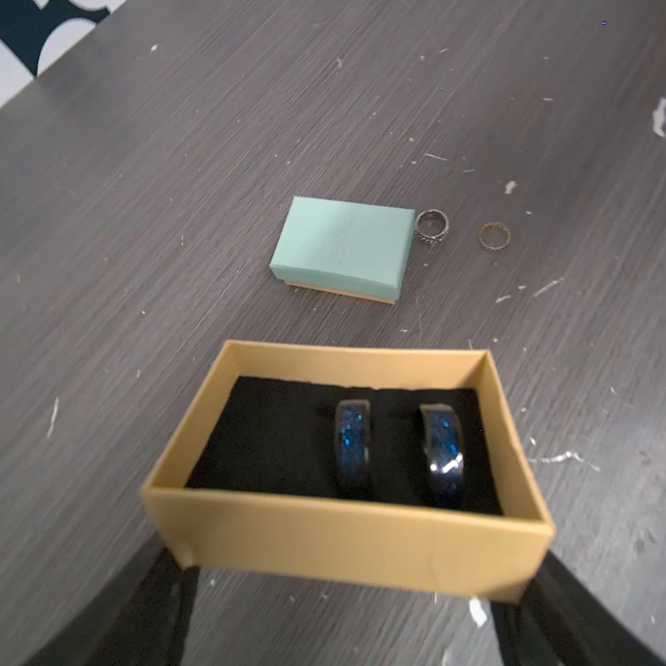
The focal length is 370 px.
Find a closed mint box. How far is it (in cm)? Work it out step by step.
Position in the image: (338, 243)
Edge pixels: (280, 234), (408, 257)
Span in the image = √((408 − 280)² + (257 − 234)²) = 130 px
True span ≈ 8.1 cm
Depth = focal length × true span / span in the image = 370 × 8.1 / 130 = 23.1 cm
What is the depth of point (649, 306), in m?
0.21
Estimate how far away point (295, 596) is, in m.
0.18
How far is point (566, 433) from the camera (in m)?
0.19
